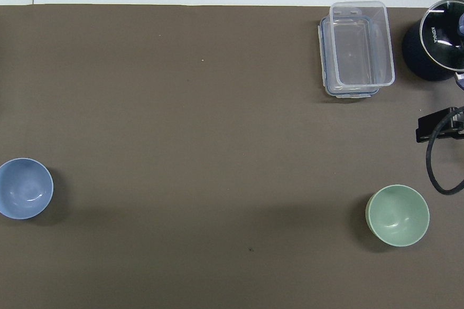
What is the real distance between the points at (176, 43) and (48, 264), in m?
0.60
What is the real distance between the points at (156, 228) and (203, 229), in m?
0.11
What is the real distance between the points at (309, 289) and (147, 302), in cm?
36.9
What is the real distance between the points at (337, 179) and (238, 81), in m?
0.33
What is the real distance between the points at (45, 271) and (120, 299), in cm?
18.6
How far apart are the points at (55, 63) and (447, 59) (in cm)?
94.2
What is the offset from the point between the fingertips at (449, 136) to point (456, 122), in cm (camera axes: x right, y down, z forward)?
-6.5, -1.0, -10.1
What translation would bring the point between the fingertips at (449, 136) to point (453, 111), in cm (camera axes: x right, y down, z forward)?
-6.7, -2.4, -9.9
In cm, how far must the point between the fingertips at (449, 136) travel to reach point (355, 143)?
31.5
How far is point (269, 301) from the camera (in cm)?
81.9
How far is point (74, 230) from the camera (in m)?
0.84
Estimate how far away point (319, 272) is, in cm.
82.8
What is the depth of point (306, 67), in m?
0.88
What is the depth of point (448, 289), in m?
0.82
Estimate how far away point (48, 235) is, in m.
0.84
